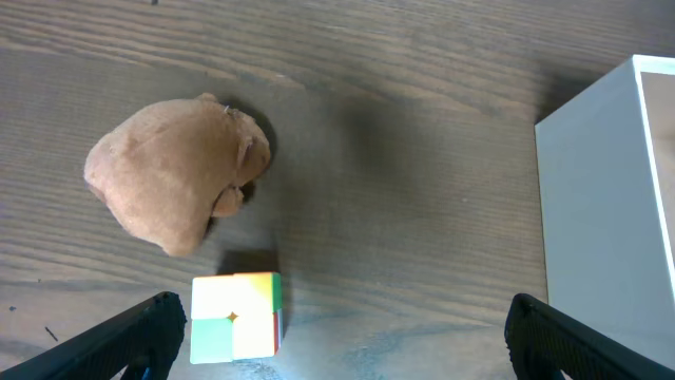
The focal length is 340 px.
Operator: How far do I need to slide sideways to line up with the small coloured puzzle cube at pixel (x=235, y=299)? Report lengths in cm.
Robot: It comes to 6.3 cm to the left.
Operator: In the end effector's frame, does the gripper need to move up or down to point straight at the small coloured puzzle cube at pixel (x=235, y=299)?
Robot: Move down.
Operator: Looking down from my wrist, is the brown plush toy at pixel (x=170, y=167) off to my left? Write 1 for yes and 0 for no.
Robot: 1
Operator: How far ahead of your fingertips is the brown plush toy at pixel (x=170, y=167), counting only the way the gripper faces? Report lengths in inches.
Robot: That'd be 4.3 in.
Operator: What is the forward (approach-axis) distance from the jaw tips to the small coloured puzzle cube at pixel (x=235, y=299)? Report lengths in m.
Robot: Close to 0.087 m.
